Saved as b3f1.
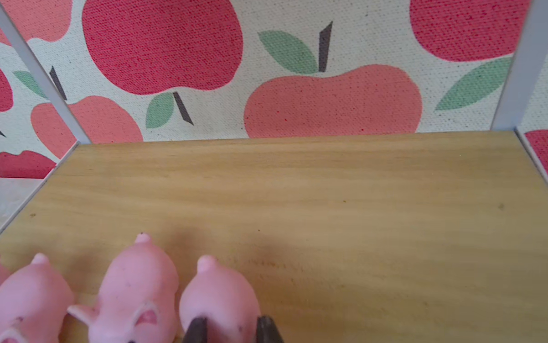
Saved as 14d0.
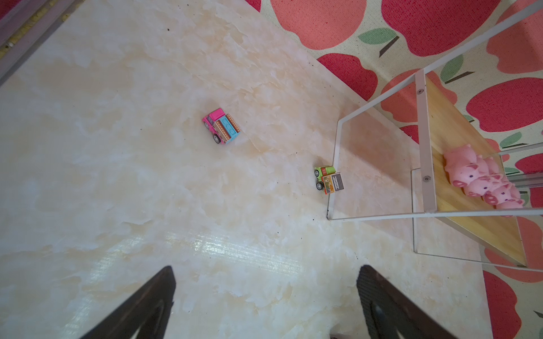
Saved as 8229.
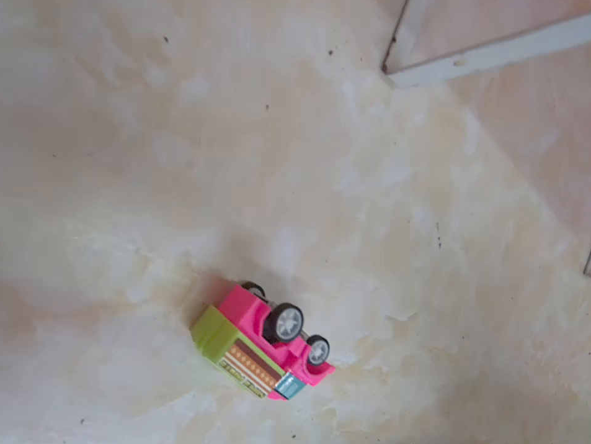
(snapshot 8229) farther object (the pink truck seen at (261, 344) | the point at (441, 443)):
the point at (441, 443)
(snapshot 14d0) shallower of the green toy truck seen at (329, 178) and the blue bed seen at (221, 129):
the blue bed
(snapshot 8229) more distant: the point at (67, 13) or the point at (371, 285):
the point at (371, 285)
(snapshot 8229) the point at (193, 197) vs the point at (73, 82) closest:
the point at (73, 82)
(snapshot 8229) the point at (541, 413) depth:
374 mm
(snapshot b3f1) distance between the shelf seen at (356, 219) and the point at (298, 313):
49 mm
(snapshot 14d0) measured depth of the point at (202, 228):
239 mm
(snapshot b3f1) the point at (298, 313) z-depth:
122 mm
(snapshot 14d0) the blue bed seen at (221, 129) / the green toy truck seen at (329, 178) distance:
193 mm
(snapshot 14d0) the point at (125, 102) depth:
229 mm
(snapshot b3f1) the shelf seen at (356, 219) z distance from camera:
149 mm
